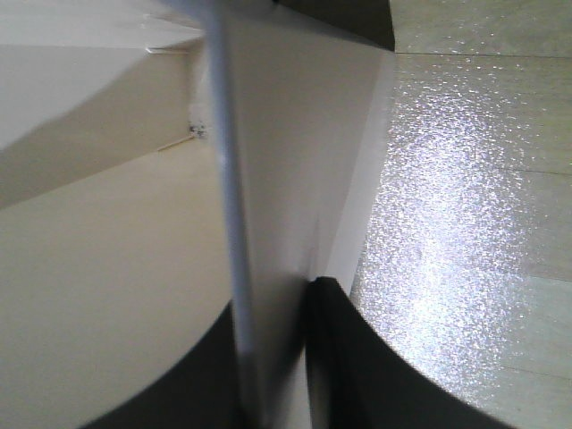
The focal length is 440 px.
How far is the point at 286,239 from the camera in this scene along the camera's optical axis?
8.8 centimetres

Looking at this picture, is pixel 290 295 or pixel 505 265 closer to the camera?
pixel 290 295

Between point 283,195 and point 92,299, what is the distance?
209 mm

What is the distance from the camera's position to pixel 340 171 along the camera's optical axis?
152 mm

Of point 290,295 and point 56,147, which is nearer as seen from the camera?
point 290,295

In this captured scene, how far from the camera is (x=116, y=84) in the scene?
42.2 cm

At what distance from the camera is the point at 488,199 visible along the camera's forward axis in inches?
21.38

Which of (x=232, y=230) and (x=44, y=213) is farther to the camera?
(x=44, y=213)

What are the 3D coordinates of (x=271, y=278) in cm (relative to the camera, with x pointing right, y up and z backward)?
(-0.3, -1.5, -8.7)

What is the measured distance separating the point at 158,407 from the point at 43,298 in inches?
8.67

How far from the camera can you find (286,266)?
3.56 inches

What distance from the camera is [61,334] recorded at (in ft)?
0.72

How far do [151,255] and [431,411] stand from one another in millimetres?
277

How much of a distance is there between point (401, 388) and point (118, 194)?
37.8 cm

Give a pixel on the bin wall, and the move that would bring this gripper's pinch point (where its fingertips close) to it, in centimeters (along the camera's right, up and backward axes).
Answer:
[269,269], offset (-0.3, 1.7, 3.9)

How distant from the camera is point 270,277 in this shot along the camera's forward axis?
0.09 metres

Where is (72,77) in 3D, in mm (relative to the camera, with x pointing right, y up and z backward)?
(-181, 104, -376)

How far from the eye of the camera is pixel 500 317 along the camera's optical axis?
0.57 m
